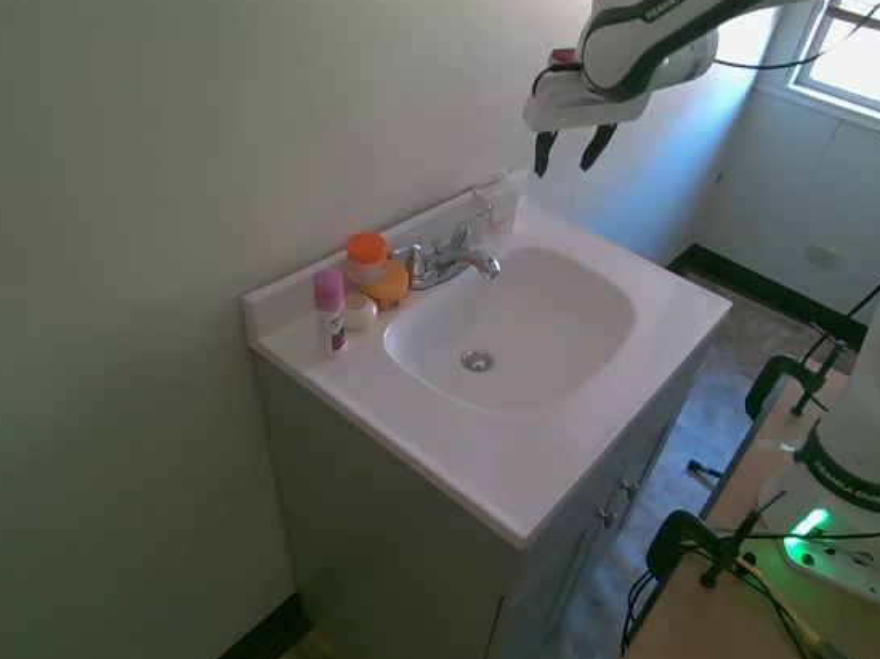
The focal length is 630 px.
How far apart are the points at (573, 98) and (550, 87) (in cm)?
4.8
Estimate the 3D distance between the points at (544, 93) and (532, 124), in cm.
4.5
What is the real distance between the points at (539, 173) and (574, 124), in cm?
9.9
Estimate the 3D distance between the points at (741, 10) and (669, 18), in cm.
7.2
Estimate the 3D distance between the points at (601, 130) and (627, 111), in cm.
4.6
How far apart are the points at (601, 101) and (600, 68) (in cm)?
19.9
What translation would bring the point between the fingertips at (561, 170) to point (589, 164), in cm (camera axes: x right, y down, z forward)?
4.4, -1.1, 0.1
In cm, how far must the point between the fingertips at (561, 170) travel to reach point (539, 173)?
5.0
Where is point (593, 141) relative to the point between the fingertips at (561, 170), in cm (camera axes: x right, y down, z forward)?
4.7, -3.7, -2.7
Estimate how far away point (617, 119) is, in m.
0.943
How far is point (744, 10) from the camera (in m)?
0.602
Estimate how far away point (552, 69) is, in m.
0.826
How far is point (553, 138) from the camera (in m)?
0.926
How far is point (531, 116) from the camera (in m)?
0.868
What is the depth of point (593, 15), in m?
0.791
